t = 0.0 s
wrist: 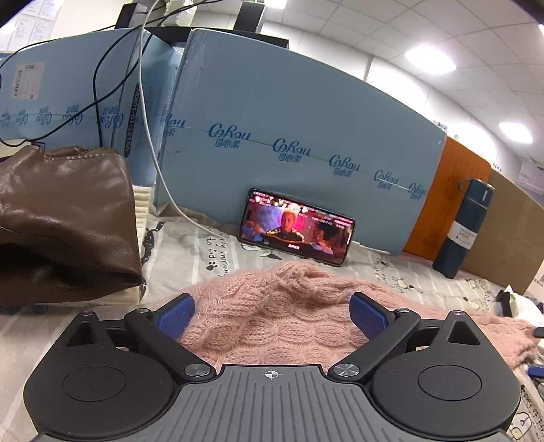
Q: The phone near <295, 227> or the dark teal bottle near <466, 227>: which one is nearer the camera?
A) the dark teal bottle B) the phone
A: B
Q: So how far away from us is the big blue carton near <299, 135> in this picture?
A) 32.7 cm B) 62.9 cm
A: A
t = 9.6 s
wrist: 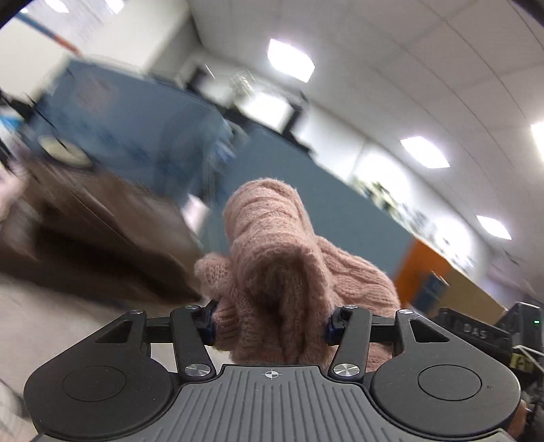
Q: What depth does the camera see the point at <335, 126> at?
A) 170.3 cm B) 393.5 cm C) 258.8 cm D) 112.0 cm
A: B
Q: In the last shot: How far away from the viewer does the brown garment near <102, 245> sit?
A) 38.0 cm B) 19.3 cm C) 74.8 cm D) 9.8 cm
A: B
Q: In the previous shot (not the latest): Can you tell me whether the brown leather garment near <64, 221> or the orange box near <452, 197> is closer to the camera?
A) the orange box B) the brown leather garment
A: B
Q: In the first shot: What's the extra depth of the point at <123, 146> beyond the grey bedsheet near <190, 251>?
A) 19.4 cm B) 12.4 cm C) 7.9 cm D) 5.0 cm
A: D
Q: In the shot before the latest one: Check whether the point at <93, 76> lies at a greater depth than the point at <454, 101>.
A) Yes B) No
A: B
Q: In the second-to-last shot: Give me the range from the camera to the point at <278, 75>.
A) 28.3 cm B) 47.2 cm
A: A
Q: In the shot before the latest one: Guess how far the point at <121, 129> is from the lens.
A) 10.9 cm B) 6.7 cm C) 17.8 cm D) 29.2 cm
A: D
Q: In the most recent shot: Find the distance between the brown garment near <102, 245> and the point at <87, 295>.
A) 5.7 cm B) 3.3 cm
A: A
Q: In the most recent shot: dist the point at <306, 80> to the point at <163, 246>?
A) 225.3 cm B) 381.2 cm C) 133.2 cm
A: B
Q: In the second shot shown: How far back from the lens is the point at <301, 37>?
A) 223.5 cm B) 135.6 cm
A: A
